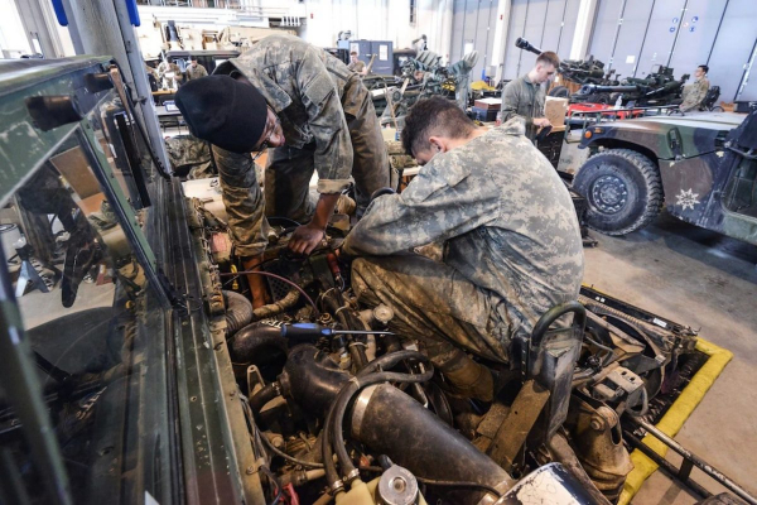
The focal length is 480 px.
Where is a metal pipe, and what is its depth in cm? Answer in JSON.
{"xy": [665, 465], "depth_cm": 144.6}
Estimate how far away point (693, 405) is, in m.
1.654
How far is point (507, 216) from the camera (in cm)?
131.3
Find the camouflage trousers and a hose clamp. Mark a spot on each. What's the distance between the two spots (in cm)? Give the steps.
Camouflage trousers: pixel (433, 306), depth ≈ 145.9 cm
Hose clamp: pixel (361, 409), depth ≈ 107.8 cm
Difference across the image ≈ 27.7 cm
Depth difference = 145.9 - 107.8 = 38.1 cm
Distance = sqrt(difference across the image^2 + depth difference^2) = sqrt(27.7^2 + 38.1^2) = 47.1 cm
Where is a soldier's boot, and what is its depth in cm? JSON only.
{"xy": [468, 378], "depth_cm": 137.7}
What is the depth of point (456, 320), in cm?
144.7
